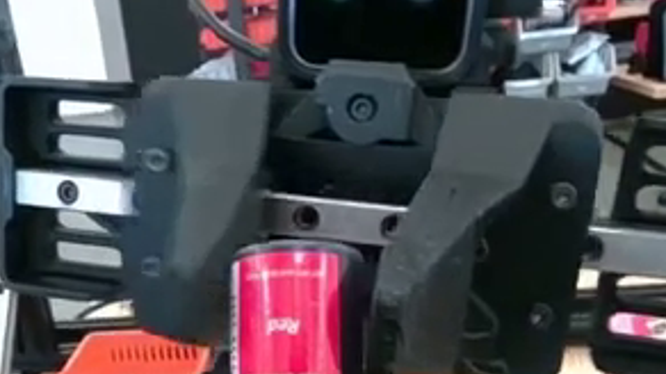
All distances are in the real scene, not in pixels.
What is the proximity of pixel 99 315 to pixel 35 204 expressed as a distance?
614 millimetres

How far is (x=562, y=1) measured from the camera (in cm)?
220.7

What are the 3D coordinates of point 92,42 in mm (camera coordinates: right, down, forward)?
(-1553, -929, 4673)

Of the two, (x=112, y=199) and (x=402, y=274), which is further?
(x=112, y=199)

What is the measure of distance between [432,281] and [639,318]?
0.080 metres

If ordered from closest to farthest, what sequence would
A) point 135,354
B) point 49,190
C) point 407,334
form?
point 407,334, point 49,190, point 135,354

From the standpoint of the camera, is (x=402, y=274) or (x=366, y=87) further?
(x=366, y=87)

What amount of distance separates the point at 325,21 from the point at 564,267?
0.083 metres

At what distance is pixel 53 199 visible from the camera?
18.0cm

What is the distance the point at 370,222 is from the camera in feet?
0.569

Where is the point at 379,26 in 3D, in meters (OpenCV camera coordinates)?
(0.010, -0.039, 0.190)

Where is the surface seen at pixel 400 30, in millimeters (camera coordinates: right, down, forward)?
(15, -37, 190)

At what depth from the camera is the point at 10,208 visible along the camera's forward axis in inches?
7.04

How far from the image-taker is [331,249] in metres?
0.102

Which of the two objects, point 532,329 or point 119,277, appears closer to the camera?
point 532,329

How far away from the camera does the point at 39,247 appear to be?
0.184 meters

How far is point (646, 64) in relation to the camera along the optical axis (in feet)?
7.476

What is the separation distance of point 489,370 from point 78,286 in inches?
4.13

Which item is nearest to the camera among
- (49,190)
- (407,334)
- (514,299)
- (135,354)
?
(407,334)

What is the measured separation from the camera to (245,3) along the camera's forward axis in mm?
2586

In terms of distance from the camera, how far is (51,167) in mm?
180

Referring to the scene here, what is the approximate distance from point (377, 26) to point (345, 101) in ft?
0.067
